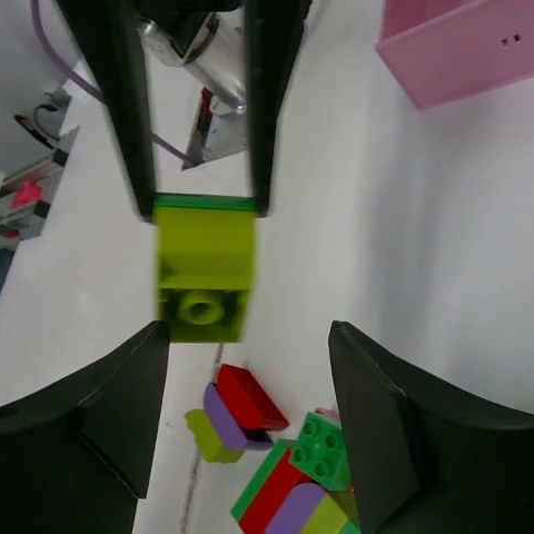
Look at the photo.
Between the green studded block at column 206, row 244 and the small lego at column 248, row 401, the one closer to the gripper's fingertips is the green studded block.
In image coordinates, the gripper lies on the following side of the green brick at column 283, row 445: left.
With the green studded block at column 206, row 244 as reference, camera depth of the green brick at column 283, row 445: farther.
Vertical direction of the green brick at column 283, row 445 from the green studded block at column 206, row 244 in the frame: down
